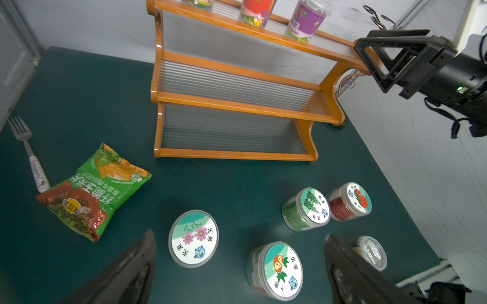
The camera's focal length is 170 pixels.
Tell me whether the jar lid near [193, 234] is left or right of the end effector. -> Left.
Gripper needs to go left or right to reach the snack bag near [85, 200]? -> Left.
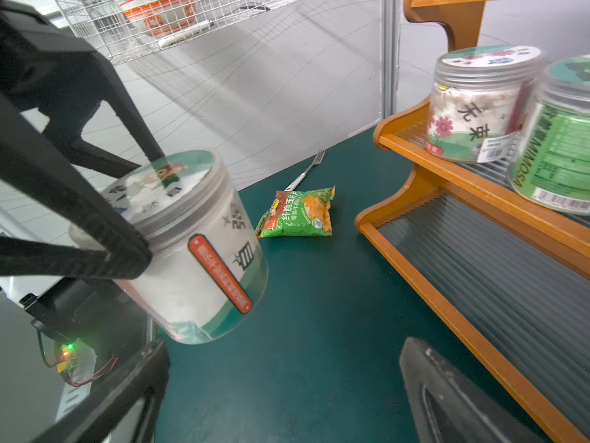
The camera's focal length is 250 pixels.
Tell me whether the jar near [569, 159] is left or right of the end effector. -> Right.
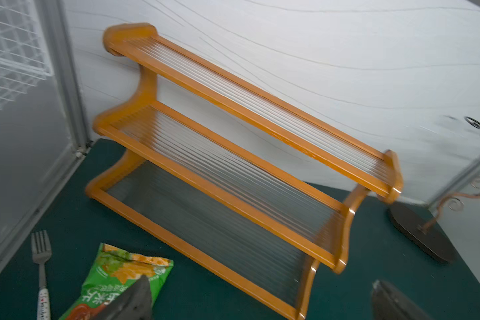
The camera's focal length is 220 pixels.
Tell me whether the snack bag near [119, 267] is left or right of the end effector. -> Left.
